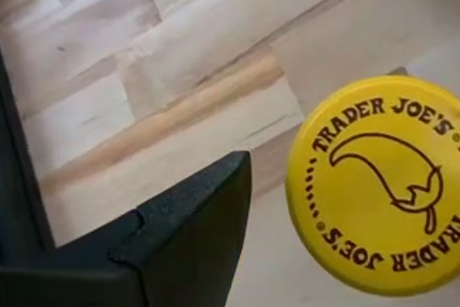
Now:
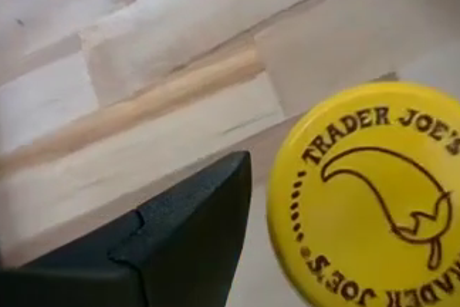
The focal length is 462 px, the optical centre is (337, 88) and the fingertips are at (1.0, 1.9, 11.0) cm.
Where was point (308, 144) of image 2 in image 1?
[317, 135]
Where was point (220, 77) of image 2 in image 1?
[243, 85]
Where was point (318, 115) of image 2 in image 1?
[324, 110]
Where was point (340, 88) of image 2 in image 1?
[343, 85]
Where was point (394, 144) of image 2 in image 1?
[389, 129]
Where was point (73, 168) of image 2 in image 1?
[117, 178]
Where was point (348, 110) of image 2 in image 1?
[349, 103]
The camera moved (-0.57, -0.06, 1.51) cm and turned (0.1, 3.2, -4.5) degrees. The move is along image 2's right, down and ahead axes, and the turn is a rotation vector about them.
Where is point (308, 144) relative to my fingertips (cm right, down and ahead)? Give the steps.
Match in image 1: (317, 135)
Lens distortion: small
Corrected for the turn = (317, 135) rotated by (-0.1, -3.2, 4.5) degrees = (287, 133)
Disparity in x = 287 − 308 = -21 px
Pixels from centre = 287 − 337 = -50 px
Depth = (focal length × move right − pixels from centre × move ahead) ÷ disparity = (462 × (-0.57) − (-50) × 1.51) ÷ (-21) = (-263.34 − (-75.5)) ÷ (-21) = -187.84 ÷ (-21) = 8.9 cm
Right of the camera = (x − centre x) × depth ÷ focal length = (308 − 337) × 8.9 ÷ 462 = -0.6 cm
Down from the camera = (y − centre y) × depth ÷ focal length = (144 − 88) × 8.9 ÷ 462 = 1.1 cm
Offset = (right, down, depth) − fingertips = (-0.6, 1.1, 8.9) − (1.0, 1.9, 11.0) = (-1.6, -0.8, -2.1) cm
Would closing now pinch that exact spot? maybe
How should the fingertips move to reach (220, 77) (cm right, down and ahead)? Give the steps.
Match in image 1: (243, 85)
Lens distortion: small
Corrected for the turn = (243, 85) rotated by (-0.1, -3.2, 4.5) degrees = (216, 77)
Disparity in x = 216 − 220 = -4 px, too small to triangulate
Depth ≈ 21.6 cm
Right of the camera = (x − centre x) × depth ÷ focal length = (220 − 337) × 21.6 ÷ 462 = -5.5 cm
Down from the camera = (y − centre y) × depth ÷ focal length = (77 − 88) × 21.6 ÷ 462 = -0.5 cm
Offset = (right, down, depth) − fingertips = (-5.5, -0.5, 21.6) − (1.0, 1.9, 11.0) = (-6.5, -2.4, 10.6) cm
Would closing now pinch that exact spot? no
